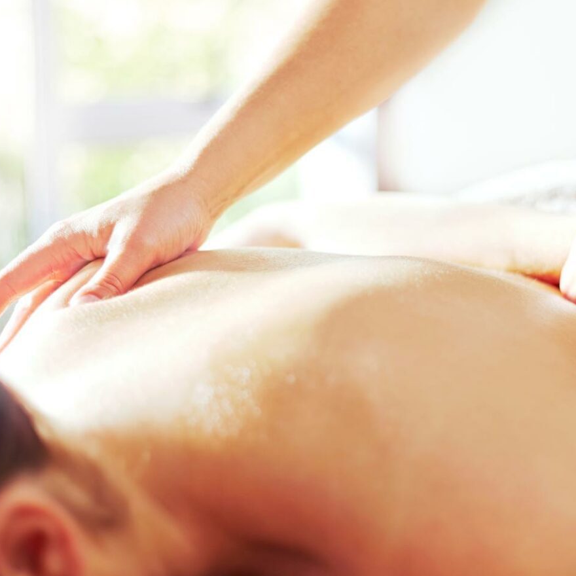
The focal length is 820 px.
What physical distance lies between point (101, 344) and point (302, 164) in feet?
6.70

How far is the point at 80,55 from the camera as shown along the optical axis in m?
3.44

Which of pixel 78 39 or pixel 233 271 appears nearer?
pixel 233 271

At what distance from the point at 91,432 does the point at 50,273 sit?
1.49 ft

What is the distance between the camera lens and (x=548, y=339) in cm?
83

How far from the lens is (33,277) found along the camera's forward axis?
109 cm

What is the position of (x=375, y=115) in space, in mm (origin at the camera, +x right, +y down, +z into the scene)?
(239, -473, 2250)

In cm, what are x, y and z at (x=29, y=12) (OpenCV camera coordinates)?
(-91, -96, 286)

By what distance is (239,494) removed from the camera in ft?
2.20

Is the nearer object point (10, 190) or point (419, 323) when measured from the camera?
point (419, 323)

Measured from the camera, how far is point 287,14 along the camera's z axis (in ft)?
11.4

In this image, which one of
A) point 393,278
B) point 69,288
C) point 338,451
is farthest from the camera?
point 69,288

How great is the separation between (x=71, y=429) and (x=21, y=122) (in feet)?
8.32

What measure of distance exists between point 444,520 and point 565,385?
0.69 ft

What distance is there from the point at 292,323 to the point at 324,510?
7.0 inches

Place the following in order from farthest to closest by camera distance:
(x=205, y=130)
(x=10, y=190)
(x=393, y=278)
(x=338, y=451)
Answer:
(x=10, y=190) → (x=205, y=130) → (x=393, y=278) → (x=338, y=451)

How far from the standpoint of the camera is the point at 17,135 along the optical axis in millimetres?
3056

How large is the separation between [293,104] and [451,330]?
61 centimetres

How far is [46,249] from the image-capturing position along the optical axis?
1090 mm

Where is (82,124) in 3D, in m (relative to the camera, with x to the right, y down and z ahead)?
(-0.75, -0.59, 2.97)

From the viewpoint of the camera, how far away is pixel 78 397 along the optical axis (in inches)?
29.8

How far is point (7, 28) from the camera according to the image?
2.94 metres

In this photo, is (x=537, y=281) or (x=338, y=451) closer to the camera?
(x=338, y=451)
